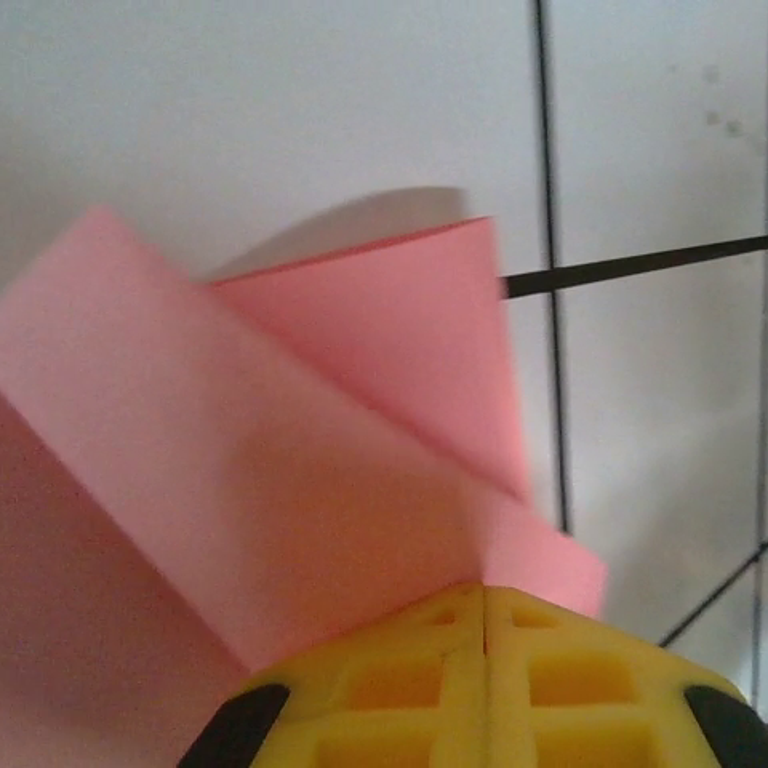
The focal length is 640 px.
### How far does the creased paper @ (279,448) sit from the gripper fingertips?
4 cm.

